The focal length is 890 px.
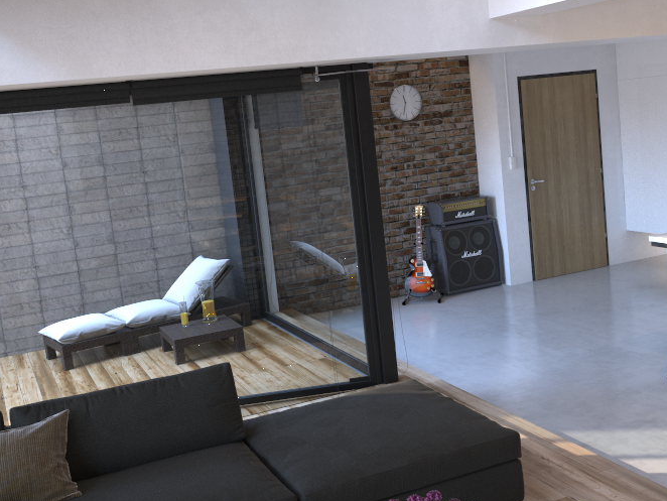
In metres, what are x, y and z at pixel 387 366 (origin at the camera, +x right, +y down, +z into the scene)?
(0.35, 0.75, 5.77)

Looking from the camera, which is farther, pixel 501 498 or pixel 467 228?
pixel 467 228

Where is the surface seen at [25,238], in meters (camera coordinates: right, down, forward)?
(-1.86, -0.07, 5.48)

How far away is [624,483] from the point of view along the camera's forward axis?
13.8ft

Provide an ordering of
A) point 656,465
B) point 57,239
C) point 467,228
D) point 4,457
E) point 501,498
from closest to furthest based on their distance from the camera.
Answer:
point 4,457
point 501,498
point 656,465
point 57,239
point 467,228

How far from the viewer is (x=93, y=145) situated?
5435mm

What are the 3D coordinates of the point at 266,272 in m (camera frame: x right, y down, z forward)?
(-0.42, 0.14, 5.65)

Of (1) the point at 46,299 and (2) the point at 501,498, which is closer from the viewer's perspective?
(2) the point at 501,498

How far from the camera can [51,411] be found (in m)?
3.82

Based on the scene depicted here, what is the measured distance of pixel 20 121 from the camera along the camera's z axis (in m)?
5.37

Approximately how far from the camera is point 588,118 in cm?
936

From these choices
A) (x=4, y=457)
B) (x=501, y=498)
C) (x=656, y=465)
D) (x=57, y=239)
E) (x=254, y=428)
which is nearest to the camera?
(x=4, y=457)

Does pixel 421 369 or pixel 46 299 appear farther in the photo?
pixel 421 369

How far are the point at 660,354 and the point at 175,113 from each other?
3.80 meters

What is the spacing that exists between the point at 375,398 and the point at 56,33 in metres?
2.33

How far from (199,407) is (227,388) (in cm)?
15

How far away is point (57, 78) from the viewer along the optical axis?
171 inches

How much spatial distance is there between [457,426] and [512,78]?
5816 millimetres

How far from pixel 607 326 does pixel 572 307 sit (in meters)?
0.73

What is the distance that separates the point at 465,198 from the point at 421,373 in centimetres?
336

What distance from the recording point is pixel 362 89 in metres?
5.51

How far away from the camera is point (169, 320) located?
5634 millimetres

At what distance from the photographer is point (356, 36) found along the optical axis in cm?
491
